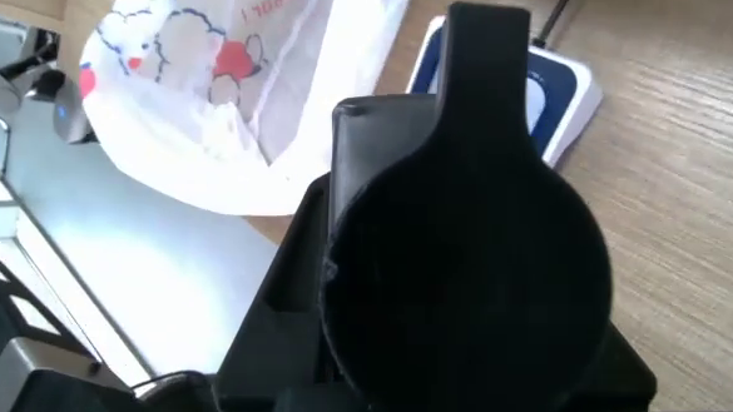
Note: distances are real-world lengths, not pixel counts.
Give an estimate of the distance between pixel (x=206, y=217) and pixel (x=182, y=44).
roughly 54.5 in
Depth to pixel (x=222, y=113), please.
It's about 14.9 in away.
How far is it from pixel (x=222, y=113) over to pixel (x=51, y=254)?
It's about 98.7 in.
